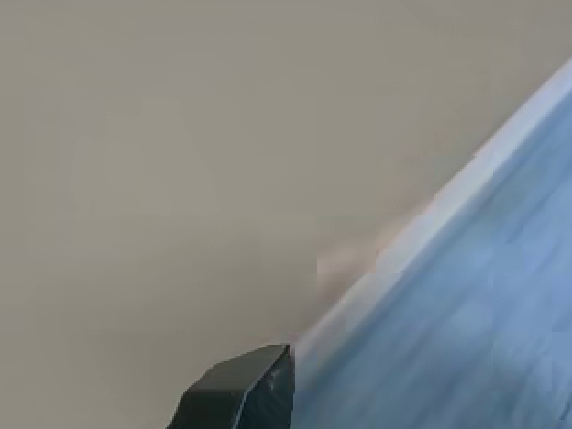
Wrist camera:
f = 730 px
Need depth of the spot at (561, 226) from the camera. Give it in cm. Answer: 16.0 cm
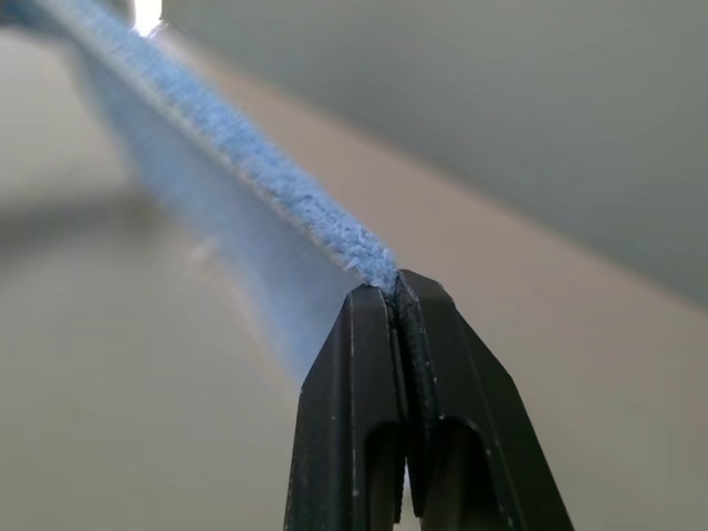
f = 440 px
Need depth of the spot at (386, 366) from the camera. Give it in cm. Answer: 6.6 cm
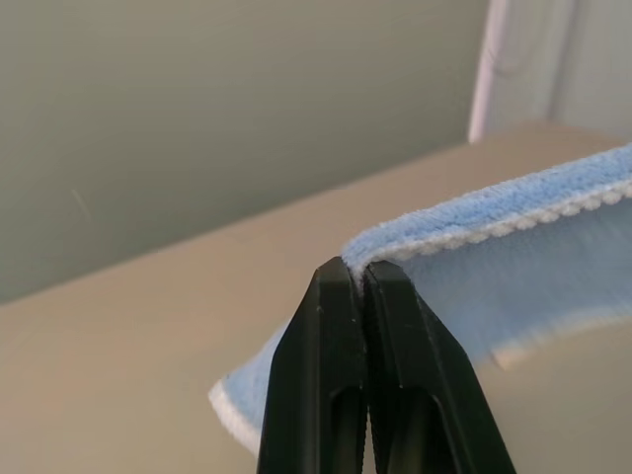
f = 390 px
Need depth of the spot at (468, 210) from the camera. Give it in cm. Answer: 9.0 cm
